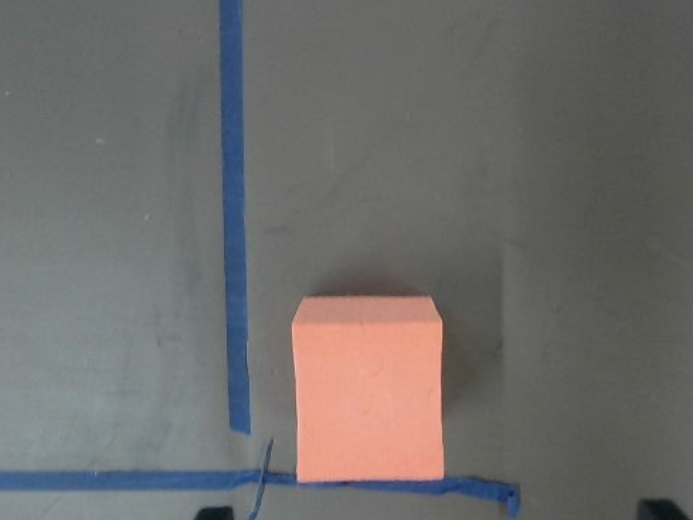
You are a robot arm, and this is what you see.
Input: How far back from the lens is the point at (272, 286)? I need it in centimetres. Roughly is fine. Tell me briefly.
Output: Seen from the camera, the point at (272, 286) lies at a depth of 31 cm.
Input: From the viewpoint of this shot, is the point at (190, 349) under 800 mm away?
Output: yep
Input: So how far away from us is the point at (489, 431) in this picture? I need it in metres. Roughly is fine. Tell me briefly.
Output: Measured from the camera, the point at (489, 431) is 0.31 m away.
